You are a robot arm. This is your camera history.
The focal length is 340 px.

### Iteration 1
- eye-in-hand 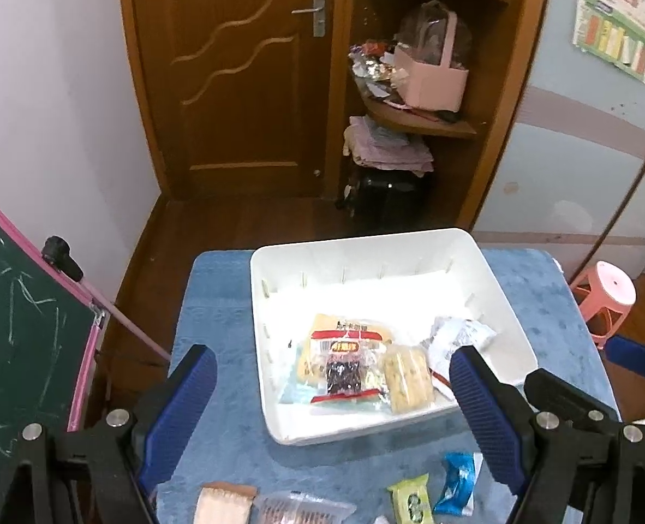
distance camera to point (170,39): 41.5 inches
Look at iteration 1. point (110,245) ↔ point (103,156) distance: 13.7 inches

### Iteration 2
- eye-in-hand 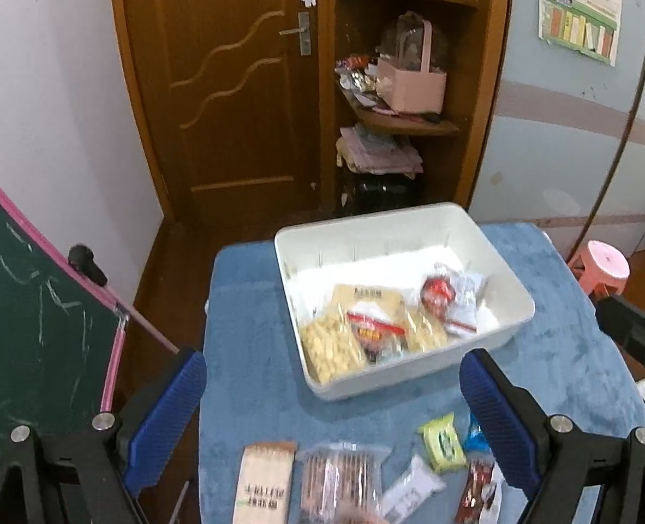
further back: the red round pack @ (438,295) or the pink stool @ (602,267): the pink stool
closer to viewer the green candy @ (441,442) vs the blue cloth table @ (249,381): the green candy
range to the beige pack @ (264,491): 12.1 inches
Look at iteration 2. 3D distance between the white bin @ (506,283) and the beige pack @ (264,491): 16.8 inches
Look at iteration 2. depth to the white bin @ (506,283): 17.4 inches
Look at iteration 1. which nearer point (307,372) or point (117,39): point (307,372)
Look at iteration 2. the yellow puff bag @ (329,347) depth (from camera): 15.9 inches
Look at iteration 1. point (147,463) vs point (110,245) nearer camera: point (147,463)
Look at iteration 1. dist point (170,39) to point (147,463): 59.1 inches
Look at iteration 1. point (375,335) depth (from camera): 15.7 inches
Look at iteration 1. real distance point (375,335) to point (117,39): 55.9 inches
